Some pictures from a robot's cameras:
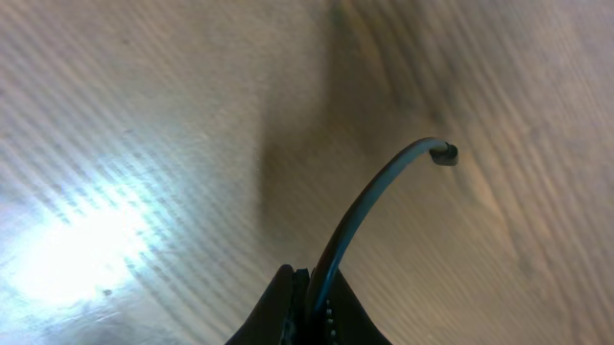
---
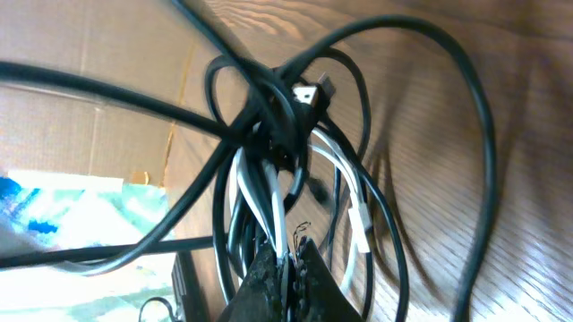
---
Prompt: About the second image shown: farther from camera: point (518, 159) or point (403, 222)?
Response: point (403, 222)

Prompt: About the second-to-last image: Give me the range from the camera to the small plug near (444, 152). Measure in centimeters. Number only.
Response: 20.2

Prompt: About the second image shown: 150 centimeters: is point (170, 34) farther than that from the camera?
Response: no

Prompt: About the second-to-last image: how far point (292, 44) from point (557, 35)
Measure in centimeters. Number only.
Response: 19.1

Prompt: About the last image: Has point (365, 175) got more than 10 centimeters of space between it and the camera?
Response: yes

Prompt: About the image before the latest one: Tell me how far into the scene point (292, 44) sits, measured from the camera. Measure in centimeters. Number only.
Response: 17.3

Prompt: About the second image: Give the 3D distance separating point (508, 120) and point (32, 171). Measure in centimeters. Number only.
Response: 89.7

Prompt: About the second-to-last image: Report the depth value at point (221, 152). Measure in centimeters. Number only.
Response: 16.9

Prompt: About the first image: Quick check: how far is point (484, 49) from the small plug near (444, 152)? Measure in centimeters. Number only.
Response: 7.3

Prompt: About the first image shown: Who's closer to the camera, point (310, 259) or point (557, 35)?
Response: point (310, 259)

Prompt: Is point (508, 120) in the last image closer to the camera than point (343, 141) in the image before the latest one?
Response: yes

